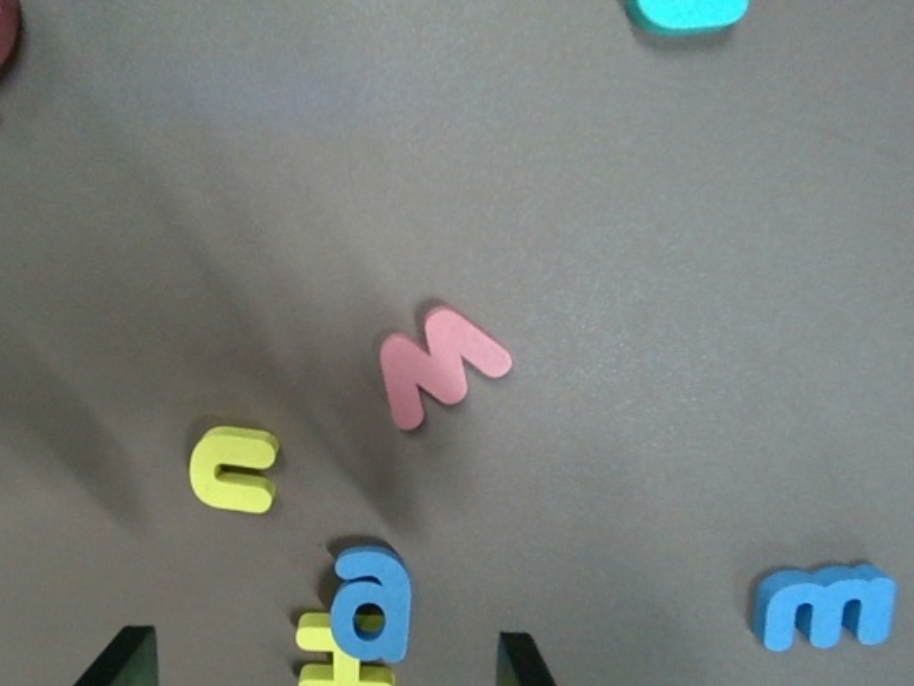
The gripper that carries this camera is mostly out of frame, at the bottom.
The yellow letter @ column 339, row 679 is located 0.054 metres from the end effector's fingertips.
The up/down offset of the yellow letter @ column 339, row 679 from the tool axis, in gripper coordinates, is 0.026 metres down.
